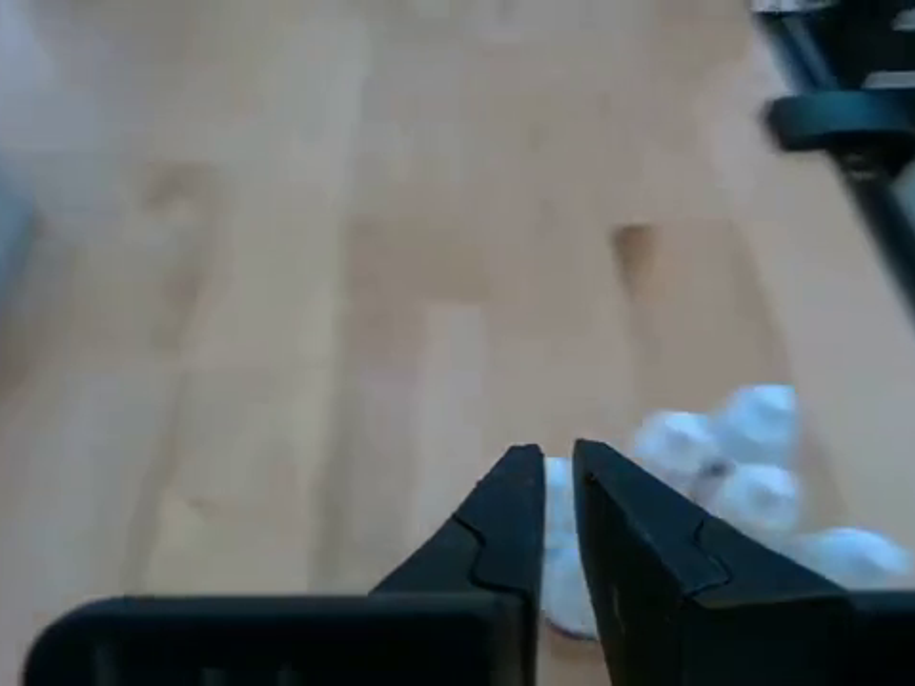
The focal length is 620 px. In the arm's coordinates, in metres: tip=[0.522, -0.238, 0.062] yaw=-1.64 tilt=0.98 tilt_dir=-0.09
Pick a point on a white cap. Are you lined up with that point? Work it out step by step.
White cap: pixel (757, 494)
Spot straight below the gripper: (528, 559)
Offset right in the picture ≈ 0.041 m
Offset up in the picture ≈ -0.002 m
Picture right, in the arm's axes = (cos(yaw), sin(yaw)) = (cos(-1.64), sin(-1.64)) = (-0.069, -0.998)
Picture up, in the arm's axes = (-sin(yaw), cos(yaw)) = (0.998, -0.069)
Move = offset right × picture right + offset up × picture up = 0.041 × (-0.069, -0.998) + (-0.002) × (0.998, -0.069) = (-0.005, -0.041) m
New position = tip + move = (0.522, -0.238) + (-0.005, -0.041) = (0.517, -0.279) m
Distance to move = √((-0.005)² + (-0.041)²) = 0.041 m
Lined up (within 0.02 m)? 0.041 ≥ 0.02, so no
